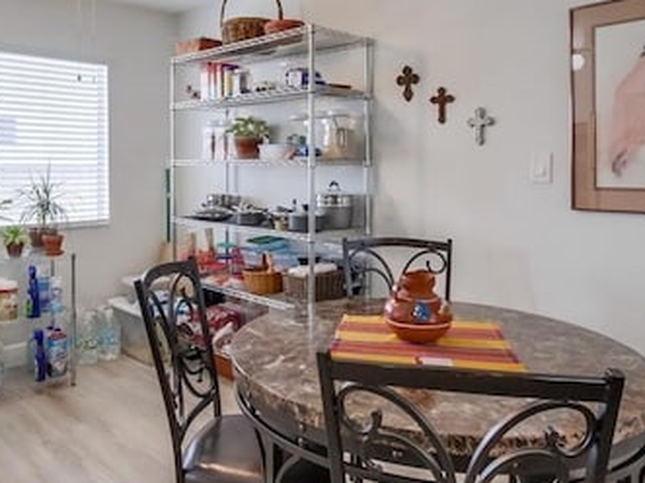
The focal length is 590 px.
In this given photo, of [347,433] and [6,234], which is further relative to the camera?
[6,234]

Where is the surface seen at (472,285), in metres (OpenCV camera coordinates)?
(0.69, 0.19, 2.89)

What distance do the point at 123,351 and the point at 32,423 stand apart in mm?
1135

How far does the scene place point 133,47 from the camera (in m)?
4.17

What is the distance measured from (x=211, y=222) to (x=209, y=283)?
1.20ft

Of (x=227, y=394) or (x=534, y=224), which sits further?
(x=227, y=394)

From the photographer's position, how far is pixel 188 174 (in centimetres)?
446

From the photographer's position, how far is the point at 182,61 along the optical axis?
352 centimetres

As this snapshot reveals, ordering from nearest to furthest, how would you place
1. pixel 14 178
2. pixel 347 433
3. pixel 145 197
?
pixel 347 433
pixel 14 178
pixel 145 197

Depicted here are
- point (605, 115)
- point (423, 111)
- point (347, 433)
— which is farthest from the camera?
point (423, 111)

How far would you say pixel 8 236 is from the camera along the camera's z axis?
3333 mm

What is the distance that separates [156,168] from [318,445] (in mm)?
3518

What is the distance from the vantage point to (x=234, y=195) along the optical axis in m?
4.02

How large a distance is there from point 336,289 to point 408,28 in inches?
55.2

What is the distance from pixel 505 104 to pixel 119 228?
2842 millimetres

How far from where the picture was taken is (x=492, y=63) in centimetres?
271

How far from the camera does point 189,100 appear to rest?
12.4 feet

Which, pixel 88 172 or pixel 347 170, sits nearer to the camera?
pixel 347 170

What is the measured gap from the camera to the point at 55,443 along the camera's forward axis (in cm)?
284

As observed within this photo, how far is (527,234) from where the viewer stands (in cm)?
269

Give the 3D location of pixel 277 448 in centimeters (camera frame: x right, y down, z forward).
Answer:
(-11, 49, 147)

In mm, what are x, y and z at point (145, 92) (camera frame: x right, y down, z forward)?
(-1342, -1128, 4289)

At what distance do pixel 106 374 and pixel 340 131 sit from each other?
83.8 inches
